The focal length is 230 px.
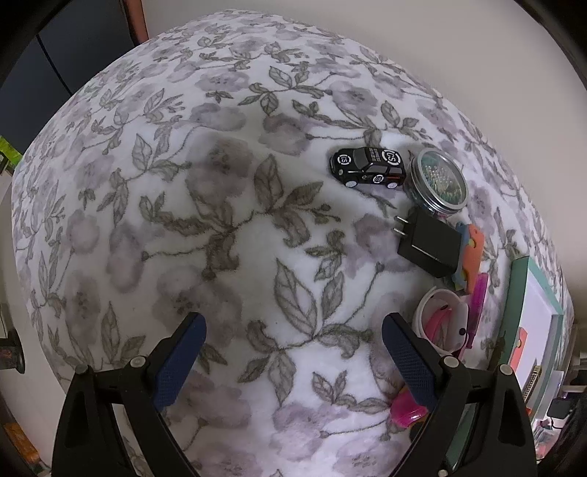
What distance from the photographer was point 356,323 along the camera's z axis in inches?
6.47

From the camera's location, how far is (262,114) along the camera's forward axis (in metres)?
0.204

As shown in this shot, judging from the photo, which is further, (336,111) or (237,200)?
(336,111)

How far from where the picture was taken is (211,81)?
215 mm

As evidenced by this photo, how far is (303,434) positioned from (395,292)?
141 mm

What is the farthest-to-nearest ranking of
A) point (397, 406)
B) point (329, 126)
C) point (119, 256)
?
1. point (329, 126)
2. point (119, 256)
3. point (397, 406)

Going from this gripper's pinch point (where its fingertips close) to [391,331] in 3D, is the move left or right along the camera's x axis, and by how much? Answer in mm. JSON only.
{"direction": "right", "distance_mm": 49}

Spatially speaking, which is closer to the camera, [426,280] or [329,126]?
[426,280]

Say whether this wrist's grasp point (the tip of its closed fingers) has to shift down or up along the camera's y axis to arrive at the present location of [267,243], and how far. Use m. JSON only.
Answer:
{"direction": "up", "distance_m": 0.041}

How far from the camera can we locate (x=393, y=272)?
0.579 ft

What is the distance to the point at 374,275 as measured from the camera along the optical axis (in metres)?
0.174

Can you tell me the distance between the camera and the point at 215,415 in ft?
0.448

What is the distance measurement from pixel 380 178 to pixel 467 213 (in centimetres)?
12.7

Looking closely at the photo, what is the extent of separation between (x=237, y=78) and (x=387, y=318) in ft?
0.994

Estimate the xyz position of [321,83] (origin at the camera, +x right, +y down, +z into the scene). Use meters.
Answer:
(0.037, -0.214, 0.226)

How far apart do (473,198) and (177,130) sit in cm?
34.7

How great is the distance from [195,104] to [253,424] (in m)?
0.323

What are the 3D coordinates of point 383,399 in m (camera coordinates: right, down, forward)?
(0.078, 0.126, 0.151)

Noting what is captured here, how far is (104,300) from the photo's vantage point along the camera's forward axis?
0.146 metres

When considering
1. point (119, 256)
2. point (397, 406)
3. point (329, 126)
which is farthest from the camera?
point (329, 126)

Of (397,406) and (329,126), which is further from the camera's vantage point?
(329,126)

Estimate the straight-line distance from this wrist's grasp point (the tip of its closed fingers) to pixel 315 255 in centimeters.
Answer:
5.7

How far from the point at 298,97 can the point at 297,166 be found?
0.353 feet

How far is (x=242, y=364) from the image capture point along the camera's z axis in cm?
14.9

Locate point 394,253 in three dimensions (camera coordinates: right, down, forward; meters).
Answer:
(0.088, 0.001, 0.180)

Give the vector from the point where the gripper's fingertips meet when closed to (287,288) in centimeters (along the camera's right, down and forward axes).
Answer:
(-0.4, -0.7, 3.5)

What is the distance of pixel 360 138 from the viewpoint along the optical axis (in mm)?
206
